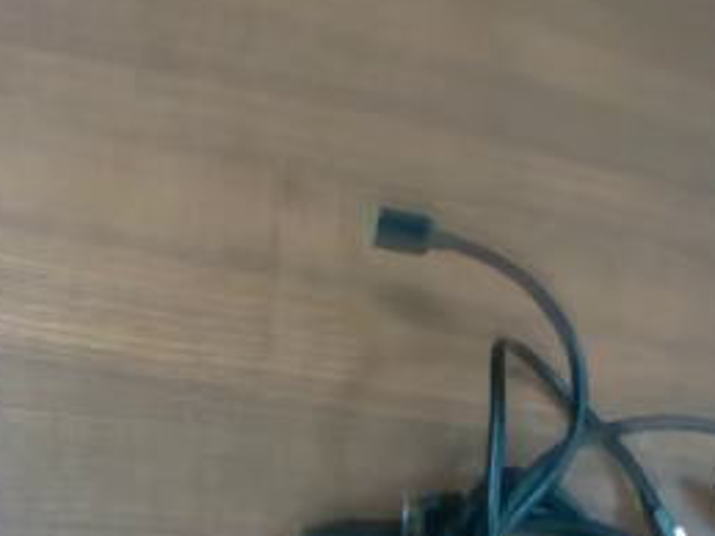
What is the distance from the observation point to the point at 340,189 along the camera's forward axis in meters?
0.403

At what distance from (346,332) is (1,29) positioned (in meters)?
0.197

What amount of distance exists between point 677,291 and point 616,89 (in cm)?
12.9

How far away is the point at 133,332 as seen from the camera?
0.338 meters

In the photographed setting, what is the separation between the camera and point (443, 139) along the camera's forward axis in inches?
17.35

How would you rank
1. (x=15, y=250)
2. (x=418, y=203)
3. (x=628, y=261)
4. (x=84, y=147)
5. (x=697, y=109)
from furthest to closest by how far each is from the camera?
(x=697, y=109)
(x=628, y=261)
(x=418, y=203)
(x=84, y=147)
(x=15, y=250)

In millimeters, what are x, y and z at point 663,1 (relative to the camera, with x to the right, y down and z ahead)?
(197, -172, 567)

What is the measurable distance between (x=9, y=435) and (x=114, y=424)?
3.5cm

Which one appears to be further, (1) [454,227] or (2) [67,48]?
(1) [454,227]

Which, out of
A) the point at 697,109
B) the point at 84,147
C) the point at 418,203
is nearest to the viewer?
the point at 84,147

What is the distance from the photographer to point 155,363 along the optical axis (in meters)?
0.335

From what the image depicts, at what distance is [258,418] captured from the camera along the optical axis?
34.0 cm

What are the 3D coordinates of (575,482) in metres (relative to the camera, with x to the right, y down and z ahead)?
(0.090, 0.088, 0.378)

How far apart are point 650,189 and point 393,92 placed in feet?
0.494

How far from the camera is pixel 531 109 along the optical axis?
1.560 feet

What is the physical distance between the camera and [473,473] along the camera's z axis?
0.362 m

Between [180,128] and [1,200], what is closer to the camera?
[1,200]

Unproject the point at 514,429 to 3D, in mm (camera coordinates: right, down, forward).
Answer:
(65, 67, 378)

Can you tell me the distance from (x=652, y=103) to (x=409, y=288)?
0.219m

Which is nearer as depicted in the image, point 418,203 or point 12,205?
point 12,205

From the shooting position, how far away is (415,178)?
0.422 meters

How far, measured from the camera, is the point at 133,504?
31.0 centimetres

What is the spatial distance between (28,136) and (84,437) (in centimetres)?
12.6
